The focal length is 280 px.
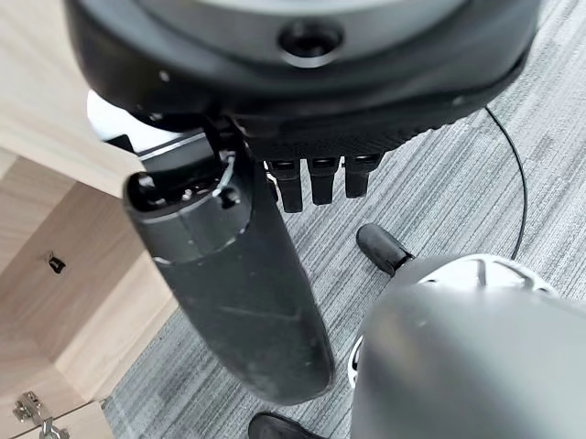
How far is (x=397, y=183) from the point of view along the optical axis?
595 mm

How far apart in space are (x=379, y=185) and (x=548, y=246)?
341mm

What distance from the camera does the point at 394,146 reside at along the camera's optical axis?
0.225 feet

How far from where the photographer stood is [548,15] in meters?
0.605

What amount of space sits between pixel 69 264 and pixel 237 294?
67.2cm

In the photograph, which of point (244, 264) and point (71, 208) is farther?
point (71, 208)

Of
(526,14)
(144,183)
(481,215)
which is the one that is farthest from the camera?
(481,215)

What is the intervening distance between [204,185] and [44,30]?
11.55 inches

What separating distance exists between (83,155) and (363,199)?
0.488 m

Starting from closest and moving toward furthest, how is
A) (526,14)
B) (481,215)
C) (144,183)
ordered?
(526,14), (144,183), (481,215)

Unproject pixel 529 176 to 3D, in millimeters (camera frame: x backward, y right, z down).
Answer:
(-562, 483, -111)

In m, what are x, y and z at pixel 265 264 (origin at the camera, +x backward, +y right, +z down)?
(-0.068, -0.006, 0.008)

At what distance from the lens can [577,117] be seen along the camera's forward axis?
1.854 feet

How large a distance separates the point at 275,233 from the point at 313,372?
4.9 centimetres

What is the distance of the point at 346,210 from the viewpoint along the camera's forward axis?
0.601 meters

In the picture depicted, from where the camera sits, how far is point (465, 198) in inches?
22.48

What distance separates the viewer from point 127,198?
0.061 metres

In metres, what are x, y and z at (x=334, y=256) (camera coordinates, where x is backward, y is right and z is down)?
(-0.588, 0.092, 0.056)

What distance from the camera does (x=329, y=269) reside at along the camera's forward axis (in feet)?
1.922

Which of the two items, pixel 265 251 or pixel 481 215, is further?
pixel 481 215

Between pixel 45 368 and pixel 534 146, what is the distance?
1.057m

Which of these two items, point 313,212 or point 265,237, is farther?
point 313,212

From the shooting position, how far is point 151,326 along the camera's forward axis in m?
0.588
